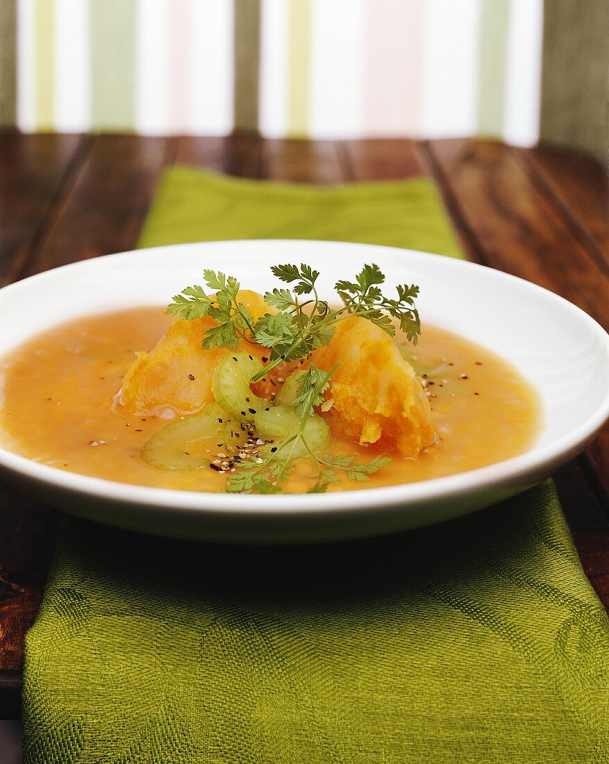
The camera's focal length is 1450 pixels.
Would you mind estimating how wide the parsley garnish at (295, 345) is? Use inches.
Approximately 3.5 in.
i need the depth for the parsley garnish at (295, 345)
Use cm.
Approximately 50.9 cm.
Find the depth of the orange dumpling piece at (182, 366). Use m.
Approximately 0.525 m.
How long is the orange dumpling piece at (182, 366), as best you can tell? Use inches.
Approximately 2.5 in.
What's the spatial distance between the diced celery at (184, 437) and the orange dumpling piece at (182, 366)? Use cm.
Approximately 3.9 cm.
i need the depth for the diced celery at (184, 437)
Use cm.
Approximately 49.5 cm.
